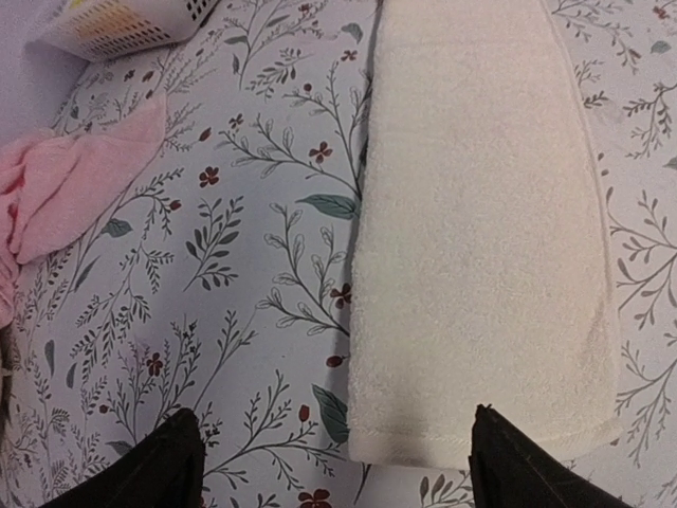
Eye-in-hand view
To avoid a collision with the pink towel at (59, 182), should the gripper sidestep left or right?
right
In terms of horizontal position, is the basket at (97, 31) to the right of the gripper? True or false?
False
quick one: in the image, would the pink towel at (59, 182) go down or up to get to the basket at (97, 31)?
up
